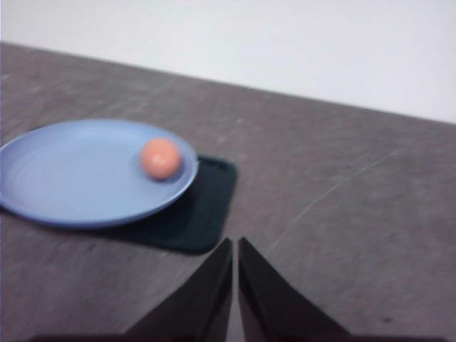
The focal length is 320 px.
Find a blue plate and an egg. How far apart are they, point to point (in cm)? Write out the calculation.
Blue plate: at (73, 174), depth: about 34.9 cm
Egg: at (160, 158), depth: about 34.0 cm
Difference across the image: about 9.7 cm
Depth difference = 34.9 - 34.0 = 0.9 cm
Distance = sqrt(difference across the image^2 + depth difference^2) = sqrt(9.7^2 + 0.9^2) = 9.7 cm
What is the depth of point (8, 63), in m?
0.624
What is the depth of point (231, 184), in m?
0.378
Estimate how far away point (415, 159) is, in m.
0.524
